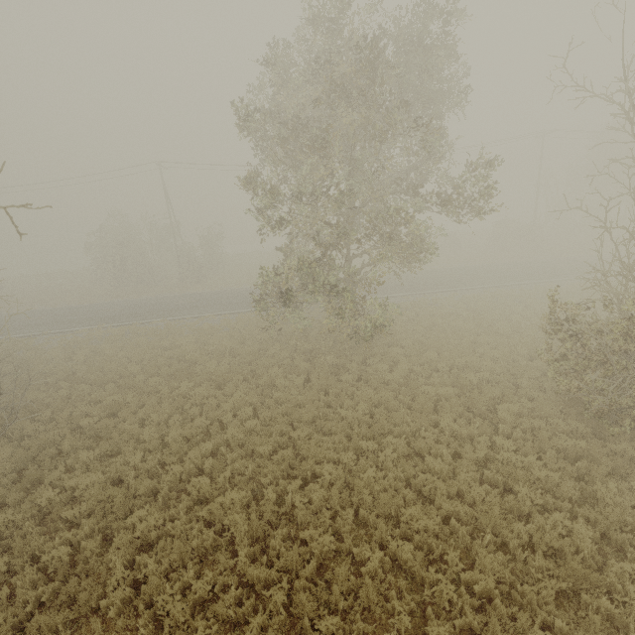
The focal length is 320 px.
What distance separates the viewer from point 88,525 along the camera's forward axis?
7688mm

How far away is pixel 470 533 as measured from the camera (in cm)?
715

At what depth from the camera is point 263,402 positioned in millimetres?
12531

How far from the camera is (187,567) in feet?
22.8

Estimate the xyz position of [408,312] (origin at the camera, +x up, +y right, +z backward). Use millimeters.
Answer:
(329, 5477, -19156)

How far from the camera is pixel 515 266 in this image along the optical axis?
28500 millimetres

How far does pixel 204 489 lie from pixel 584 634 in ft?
26.1

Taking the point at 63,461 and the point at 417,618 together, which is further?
the point at 63,461

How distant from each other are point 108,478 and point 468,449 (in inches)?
412

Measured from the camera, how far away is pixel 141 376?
14562mm

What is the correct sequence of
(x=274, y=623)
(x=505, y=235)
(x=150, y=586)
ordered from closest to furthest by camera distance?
1. (x=274, y=623)
2. (x=150, y=586)
3. (x=505, y=235)

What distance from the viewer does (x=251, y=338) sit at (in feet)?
59.1

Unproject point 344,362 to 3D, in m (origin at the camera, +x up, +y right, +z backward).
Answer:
(-2.02, 1.22, -14.20)

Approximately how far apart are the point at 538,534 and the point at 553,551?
377mm

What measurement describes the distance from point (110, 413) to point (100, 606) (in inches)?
302

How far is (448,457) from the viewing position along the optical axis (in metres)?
8.79

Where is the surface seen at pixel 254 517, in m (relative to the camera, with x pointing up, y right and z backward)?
(-4.58, -1.44, -7.27)

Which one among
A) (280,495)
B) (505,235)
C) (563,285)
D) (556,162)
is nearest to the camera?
(280,495)

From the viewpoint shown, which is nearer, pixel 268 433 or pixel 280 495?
pixel 280 495

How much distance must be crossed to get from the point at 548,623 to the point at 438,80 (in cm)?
1669

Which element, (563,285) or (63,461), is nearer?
(63,461)

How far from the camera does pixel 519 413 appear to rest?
415 inches
